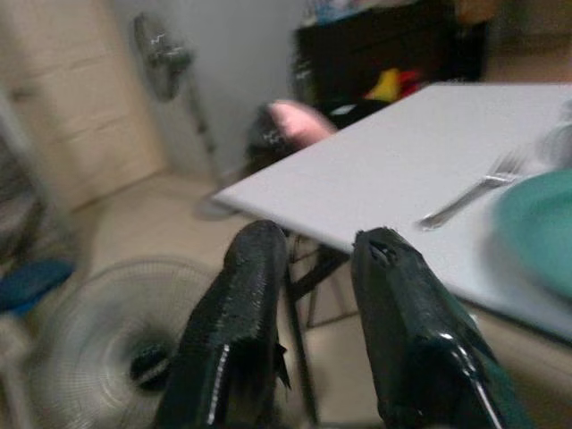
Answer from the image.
As far as I can tell, the floor fan seen at column 94, row 336 is 727 millimetres from the camera.
As far as I can tell, the spot at pixel column 508, row 305 is 285 millimetres from the camera.
As far as I can tell, the spot at pixel column 525, row 189 is 353 millimetres from the camera.
As far as I can tell, the spot at pixel column 410, row 269 is 72 millimetres from the camera.
As far as I can tell, the spot at pixel column 450, row 193 is 433 millimetres from the camera.
